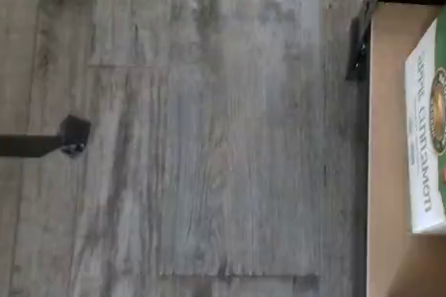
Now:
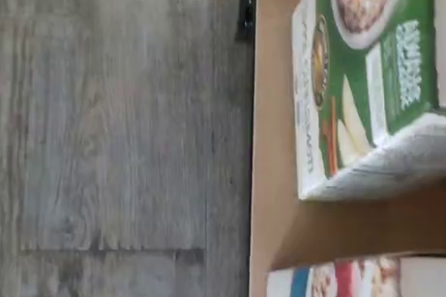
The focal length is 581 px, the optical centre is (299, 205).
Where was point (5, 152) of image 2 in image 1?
[145, 188]
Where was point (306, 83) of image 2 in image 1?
[422, 128]
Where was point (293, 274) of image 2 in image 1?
out of view
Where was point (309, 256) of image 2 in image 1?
[422, 288]
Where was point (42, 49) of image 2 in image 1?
[174, 95]
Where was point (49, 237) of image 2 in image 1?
[183, 264]
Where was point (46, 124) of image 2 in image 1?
[179, 162]
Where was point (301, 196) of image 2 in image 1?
[415, 231]
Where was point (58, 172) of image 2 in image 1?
[190, 205]
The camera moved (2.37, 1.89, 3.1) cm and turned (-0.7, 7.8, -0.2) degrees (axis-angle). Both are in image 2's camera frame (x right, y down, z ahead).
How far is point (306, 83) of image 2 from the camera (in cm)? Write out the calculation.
Match in image 1: (422, 128)
Lens distortion: small
Without the rotation = (422, 128) rotated by (0.7, -7.8, 0.2) degrees = (342, 123)
Parallax in y = 123 - 83 = 40 px
Pixels from centre = 123 - 205 = -82 px
Depth = (focal length × move down - pixels from centre × move ahead) / parallax = (581 × 1.89 - (-82) × 3.1) / 40 = (1098.09 - (-254.2)) / 40 = 1352.29 / 40 = 33.8 cm
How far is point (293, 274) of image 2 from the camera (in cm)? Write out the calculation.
Match in image 1: out of view, so can't triangulate
Estimated depth ≈ 29.6 cm
